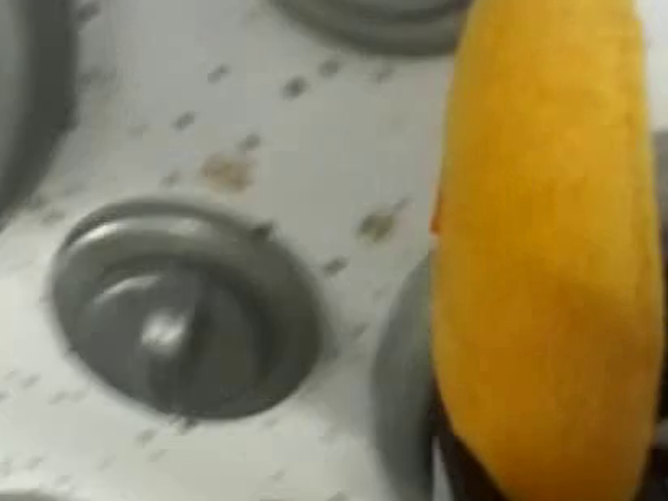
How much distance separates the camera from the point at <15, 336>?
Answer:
about 9.5 inches
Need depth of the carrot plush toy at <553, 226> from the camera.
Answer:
about 5.3 inches
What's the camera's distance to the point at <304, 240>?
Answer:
about 8.4 inches
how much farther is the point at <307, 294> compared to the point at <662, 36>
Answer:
about 1.6 inches
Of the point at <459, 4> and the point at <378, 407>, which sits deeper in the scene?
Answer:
the point at <378, 407>
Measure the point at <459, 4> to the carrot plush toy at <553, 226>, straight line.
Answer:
about 2.1 inches
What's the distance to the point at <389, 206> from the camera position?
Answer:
about 8.2 inches
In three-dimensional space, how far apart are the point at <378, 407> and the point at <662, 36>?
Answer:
about 3.5 inches
